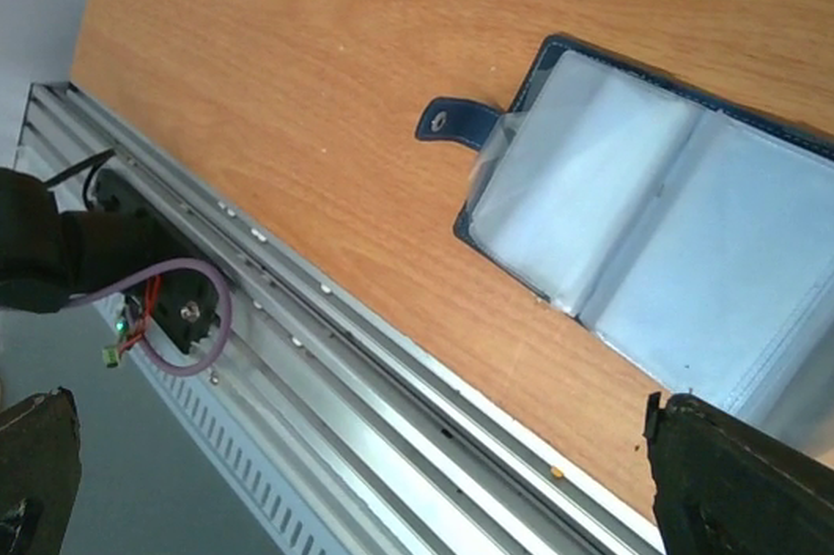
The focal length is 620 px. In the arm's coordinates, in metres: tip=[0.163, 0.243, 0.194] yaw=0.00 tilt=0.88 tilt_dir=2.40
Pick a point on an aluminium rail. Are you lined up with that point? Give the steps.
Aluminium rail: at (332, 356)
Where the gripper would land if it went straight down: (682, 335)
Error right in the image ~ -0.193 m
Error up in the image ~ -0.027 m
Image right, in the arm's axes = (cos(yaw), sin(yaw)) = (cos(0.00), sin(0.00)) = (1.000, 0.000)
Image up, in the arm's axes = (-sin(yaw), cos(yaw)) = (0.000, 1.000)
Move = error right * image right + error up * image up = -0.193 * (1.000, 0.000) + (-0.027) * (0.000, 1.000) = (-0.193, -0.027) m
Target = tip + move = (0.163, 0.243) + (-0.193, -0.027) = (-0.030, 0.216) m
Distance to move = sqrt((-0.193)**2 + (-0.027)**2) = 0.195 m
Lined up (within 0.02 m)? 0.195 >= 0.02, so no
